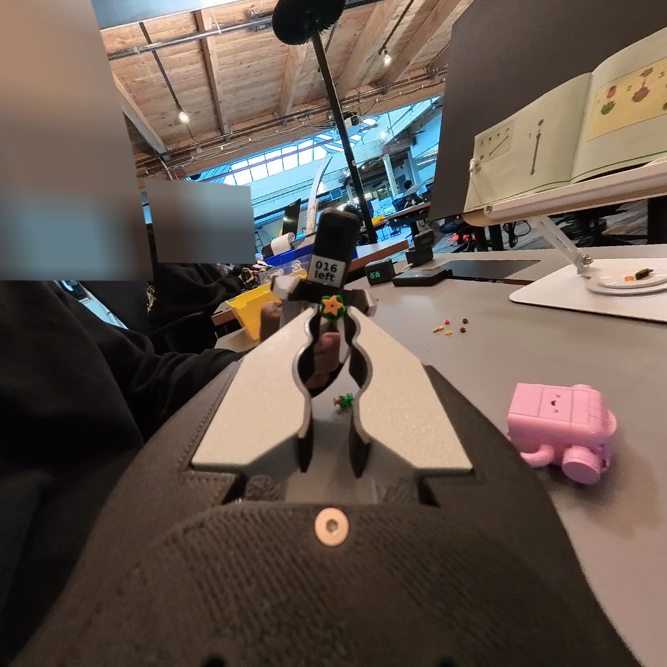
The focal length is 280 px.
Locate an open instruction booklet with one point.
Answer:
(577,126)

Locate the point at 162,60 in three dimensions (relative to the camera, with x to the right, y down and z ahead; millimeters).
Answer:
(-2132, -3398, 3480)

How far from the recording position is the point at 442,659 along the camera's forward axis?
37mm

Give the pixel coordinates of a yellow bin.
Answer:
[248, 310]

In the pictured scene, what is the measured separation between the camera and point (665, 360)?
0.227m

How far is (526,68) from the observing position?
323 mm

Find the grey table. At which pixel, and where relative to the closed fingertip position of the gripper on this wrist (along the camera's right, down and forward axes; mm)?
[469,368], offset (150, 52, 154)

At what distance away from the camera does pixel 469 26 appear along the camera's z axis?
39.8 centimetres

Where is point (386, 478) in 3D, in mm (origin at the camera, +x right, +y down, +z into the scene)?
(13, 37, 71)

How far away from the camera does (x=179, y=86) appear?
4012 millimetres

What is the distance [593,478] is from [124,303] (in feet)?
4.986

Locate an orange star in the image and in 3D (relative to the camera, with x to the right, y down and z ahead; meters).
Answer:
(332,306), at (0.000, -0.014, 0.141)

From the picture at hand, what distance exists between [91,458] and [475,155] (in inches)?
23.19

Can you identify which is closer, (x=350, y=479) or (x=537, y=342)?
(x=350, y=479)

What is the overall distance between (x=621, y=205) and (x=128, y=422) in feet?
8.726

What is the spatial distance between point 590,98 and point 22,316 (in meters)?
0.608

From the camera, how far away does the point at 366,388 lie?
0.292ft

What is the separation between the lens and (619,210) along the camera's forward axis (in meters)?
1.789

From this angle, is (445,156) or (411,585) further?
(445,156)

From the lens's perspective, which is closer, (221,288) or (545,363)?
(545,363)

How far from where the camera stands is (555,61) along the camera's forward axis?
0.295 meters
